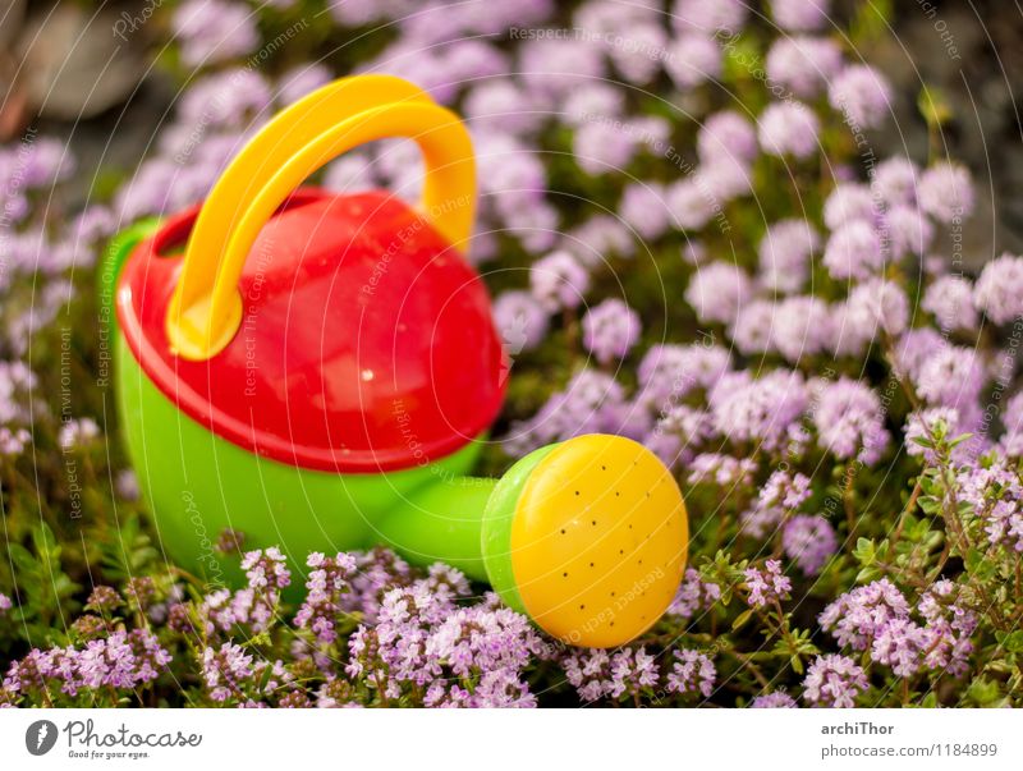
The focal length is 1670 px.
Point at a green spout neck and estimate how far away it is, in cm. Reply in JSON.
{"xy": [441, 523], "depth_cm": 44.6}
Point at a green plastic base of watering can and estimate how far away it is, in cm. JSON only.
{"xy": [492, 531], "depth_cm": 42.6}
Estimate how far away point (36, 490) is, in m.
0.516
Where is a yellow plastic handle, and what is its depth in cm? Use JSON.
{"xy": [287, 170], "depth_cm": 42.3}
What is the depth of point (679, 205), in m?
0.577
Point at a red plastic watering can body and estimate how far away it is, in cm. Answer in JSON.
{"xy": [333, 338], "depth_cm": 44.0}
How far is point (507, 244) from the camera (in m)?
0.585
